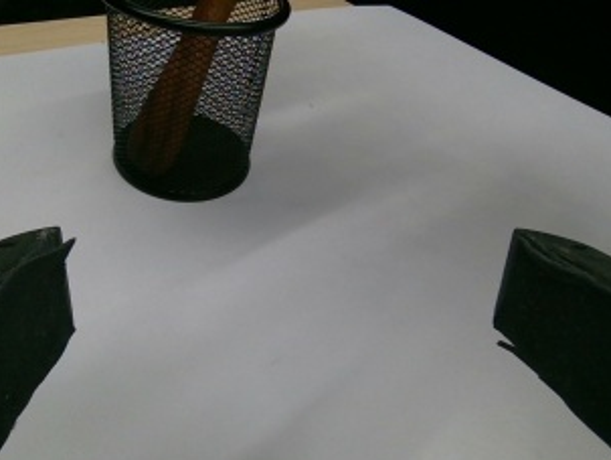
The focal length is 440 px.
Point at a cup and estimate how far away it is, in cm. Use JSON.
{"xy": [225, 86], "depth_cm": 20.5}
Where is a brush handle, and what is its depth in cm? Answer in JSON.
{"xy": [175, 96], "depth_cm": 20.5}
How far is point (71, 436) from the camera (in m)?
0.154
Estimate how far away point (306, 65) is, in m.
0.394
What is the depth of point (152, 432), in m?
0.160
